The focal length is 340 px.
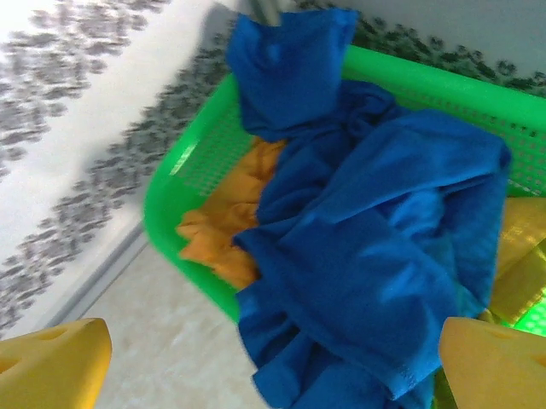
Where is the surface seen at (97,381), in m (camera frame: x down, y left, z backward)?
(0.046, 0.046, -0.087)

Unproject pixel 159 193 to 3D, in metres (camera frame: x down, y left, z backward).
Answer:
(-0.015, 0.118, -0.348)

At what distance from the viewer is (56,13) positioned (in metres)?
0.286

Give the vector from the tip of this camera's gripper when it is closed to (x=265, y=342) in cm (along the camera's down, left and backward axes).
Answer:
(5.9, 0.6, -14.3)

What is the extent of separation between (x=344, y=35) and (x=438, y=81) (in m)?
0.098

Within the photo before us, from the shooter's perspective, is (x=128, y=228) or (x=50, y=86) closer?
(x=50, y=86)

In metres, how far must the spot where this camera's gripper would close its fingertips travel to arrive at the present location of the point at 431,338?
0.151

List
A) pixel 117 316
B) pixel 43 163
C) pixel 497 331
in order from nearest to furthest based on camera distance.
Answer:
pixel 497 331 < pixel 43 163 < pixel 117 316

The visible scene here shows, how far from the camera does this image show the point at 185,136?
35.5 centimetres

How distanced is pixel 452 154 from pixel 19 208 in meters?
0.426

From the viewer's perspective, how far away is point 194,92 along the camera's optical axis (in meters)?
0.420

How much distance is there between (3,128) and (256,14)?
0.295 metres

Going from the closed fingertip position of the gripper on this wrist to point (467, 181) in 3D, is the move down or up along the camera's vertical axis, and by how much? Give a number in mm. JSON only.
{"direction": "up", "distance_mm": 56}

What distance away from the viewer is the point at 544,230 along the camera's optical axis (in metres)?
0.260

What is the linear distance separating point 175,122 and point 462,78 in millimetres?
320

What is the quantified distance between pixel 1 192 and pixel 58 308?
204 mm

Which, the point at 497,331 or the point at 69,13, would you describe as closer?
the point at 497,331

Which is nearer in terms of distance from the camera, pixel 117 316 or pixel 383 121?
pixel 383 121

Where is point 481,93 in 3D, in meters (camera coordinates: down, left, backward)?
(-0.088, -0.160, -0.255)

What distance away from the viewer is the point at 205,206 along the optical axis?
0.373 meters

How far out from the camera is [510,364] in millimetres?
68

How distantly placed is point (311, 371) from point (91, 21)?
1.148ft

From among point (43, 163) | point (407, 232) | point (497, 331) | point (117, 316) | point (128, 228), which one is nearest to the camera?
point (497, 331)

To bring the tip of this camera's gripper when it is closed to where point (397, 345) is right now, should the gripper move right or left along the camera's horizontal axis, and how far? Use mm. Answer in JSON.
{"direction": "right", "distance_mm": 74}

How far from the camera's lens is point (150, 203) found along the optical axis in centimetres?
34.4

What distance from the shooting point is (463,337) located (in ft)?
0.274

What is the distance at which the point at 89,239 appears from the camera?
1.453 ft
